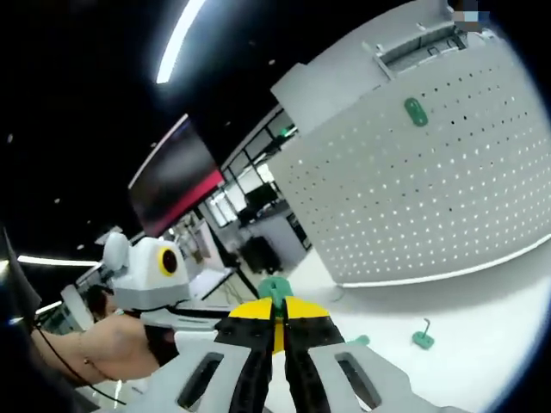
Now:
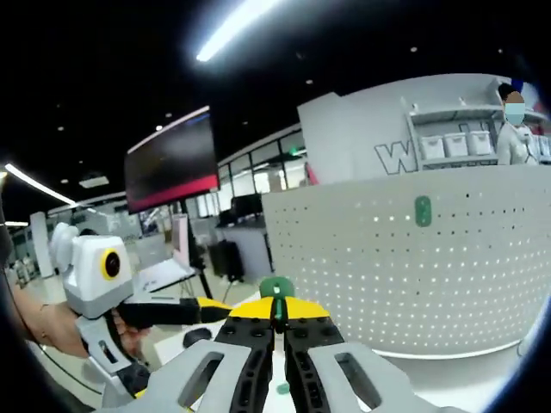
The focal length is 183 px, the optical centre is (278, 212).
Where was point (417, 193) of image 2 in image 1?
[403, 97]
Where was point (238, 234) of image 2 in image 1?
[262, 225]
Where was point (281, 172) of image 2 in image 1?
[279, 153]
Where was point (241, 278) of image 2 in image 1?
[279, 267]
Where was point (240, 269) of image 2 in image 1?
[275, 259]
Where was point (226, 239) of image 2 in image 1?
[253, 235]
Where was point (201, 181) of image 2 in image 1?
[205, 182]
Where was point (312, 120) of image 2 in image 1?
[290, 95]
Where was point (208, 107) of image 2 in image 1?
[187, 114]
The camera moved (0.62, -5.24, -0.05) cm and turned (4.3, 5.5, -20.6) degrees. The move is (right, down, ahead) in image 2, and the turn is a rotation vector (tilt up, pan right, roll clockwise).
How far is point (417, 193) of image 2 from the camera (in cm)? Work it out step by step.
Match in image 1: (403, 97)
Lens distortion: too large to triangulate
Depth by eye ≈ 20.4 cm
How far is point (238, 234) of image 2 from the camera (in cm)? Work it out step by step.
Match in image 1: (262, 225)
Lens distortion: small
Without the rotation = (262, 225) rotated by (-4.3, -5.5, 20.6) degrees = (238, 229)
Shift in y = 229 - 234 = -5 px, too small to triangulate
Depth by eye ≈ 262.3 cm
